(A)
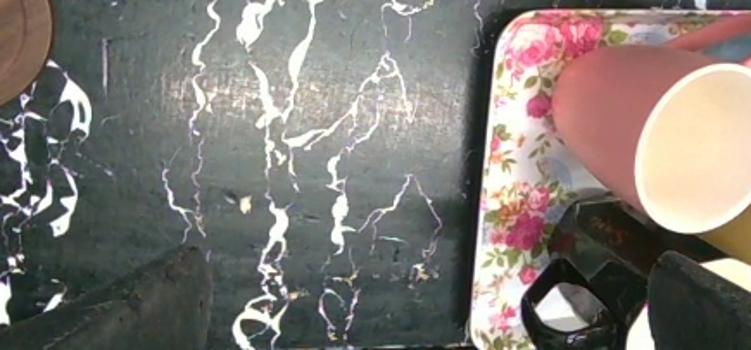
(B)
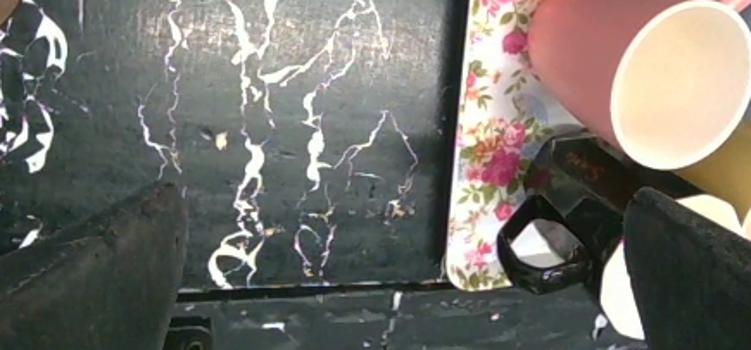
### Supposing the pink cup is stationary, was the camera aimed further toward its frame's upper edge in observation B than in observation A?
no

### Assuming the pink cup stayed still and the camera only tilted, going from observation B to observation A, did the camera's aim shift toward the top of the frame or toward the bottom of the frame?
toward the top of the frame

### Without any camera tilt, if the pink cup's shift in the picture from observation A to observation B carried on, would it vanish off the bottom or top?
top

